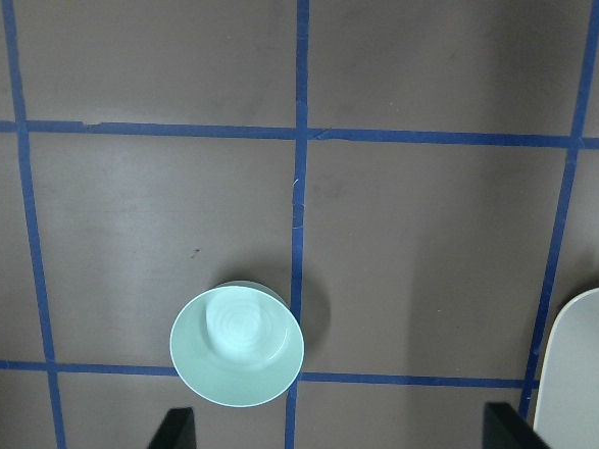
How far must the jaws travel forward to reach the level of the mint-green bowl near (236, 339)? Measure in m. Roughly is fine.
The mint-green bowl near (236, 339) is 0.31 m ahead.
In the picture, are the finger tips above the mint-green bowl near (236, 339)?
No.
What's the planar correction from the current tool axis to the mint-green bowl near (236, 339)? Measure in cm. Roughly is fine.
You'd move 8 cm to the left and 7 cm down.
